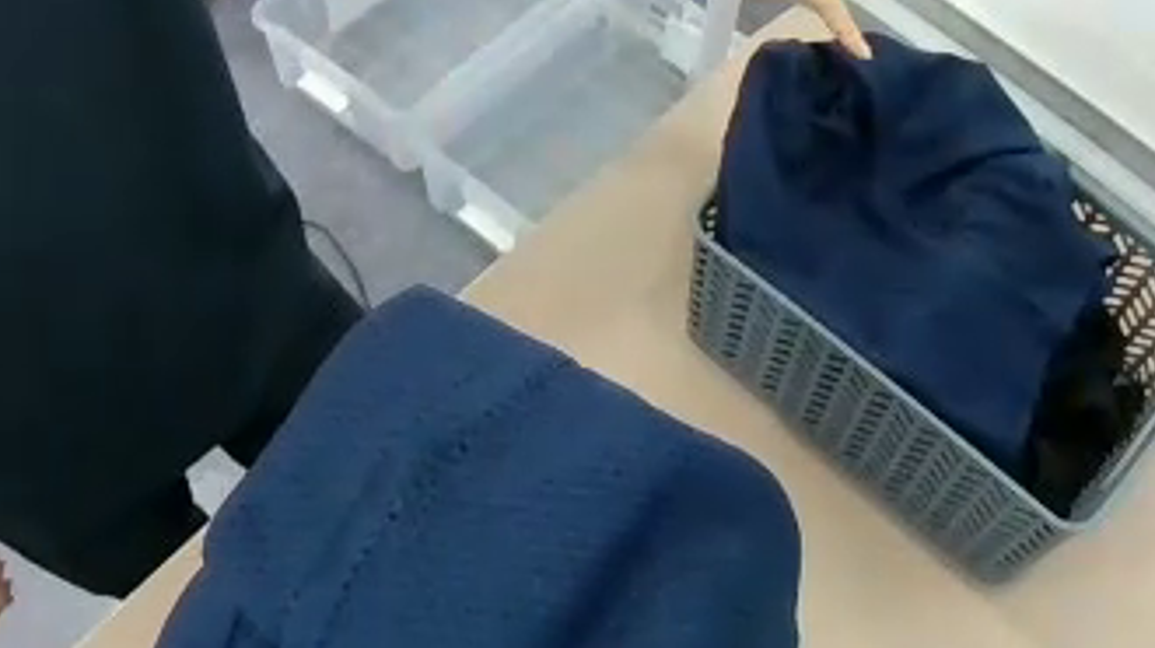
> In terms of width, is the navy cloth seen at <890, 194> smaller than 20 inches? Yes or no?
yes
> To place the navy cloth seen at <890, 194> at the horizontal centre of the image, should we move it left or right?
left
